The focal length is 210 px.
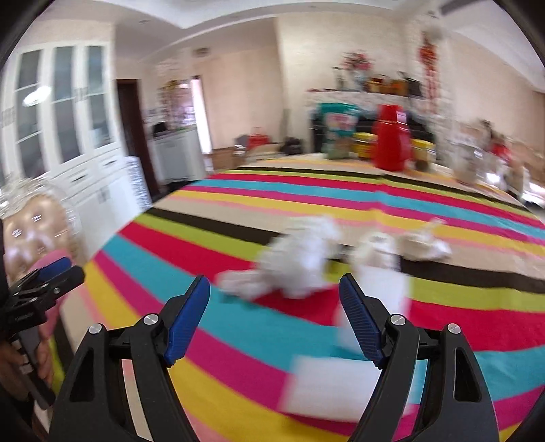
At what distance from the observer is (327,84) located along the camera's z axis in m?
2.12

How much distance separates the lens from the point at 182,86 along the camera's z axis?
261.7 centimetres

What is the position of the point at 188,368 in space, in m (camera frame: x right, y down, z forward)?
(-0.084, 0.142, 0.157)

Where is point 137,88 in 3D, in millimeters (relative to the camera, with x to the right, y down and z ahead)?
(-2170, -2143, 2265)

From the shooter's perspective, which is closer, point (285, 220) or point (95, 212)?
point (285, 220)

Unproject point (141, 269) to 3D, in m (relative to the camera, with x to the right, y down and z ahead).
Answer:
(-0.228, 0.078, 0.304)

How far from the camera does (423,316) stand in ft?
0.57

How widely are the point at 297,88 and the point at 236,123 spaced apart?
74.59 inches

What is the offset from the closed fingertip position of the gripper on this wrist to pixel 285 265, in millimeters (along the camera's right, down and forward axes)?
(11, 8, 91)

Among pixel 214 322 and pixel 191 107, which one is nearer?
pixel 214 322

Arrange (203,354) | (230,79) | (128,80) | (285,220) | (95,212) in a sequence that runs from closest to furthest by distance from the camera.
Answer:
(203,354) → (285,220) → (95,212) → (128,80) → (230,79)

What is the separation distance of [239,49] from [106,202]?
3441mm

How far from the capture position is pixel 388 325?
0.07 m

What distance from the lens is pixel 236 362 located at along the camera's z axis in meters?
0.17

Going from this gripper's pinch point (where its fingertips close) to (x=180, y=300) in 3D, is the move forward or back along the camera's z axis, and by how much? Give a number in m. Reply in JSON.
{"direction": "back", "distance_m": 0.043}

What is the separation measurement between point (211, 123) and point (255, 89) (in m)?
1.17

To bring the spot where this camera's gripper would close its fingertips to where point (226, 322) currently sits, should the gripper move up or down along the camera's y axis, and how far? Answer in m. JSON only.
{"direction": "down", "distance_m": 0.072}

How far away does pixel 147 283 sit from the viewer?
0.893 feet

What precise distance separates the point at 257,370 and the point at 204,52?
13.380 feet

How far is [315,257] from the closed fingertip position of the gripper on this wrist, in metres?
0.11

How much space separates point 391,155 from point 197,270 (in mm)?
653

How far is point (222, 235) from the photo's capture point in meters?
0.38

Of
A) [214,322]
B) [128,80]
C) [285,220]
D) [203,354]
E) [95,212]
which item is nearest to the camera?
[203,354]

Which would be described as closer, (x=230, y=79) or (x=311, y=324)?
(x=311, y=324)

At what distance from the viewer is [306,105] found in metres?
2.06

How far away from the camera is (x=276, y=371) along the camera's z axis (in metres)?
0.16

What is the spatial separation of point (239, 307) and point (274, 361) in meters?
0.08
